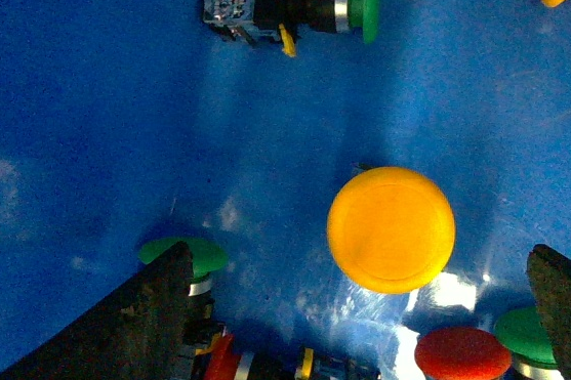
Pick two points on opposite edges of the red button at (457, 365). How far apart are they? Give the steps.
Real span ≈ 3.4 cm
Edge pixels: (417, 365), (510, 365)
Span in the image = 510 - 417 = 93 px
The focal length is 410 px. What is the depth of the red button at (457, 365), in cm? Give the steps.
Distance from the camera = focal length × real span / span in the image = 410 × 3.4 / 93 = 15.0 cm
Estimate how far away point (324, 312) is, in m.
0.186
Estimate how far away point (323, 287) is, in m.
0.187
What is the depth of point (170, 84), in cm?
17.6
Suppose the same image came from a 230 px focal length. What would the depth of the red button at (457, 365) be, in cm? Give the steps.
Distance from the camera = focal length × real span / span in the image = 230 × 3.4 / 93 = 8.4 cm
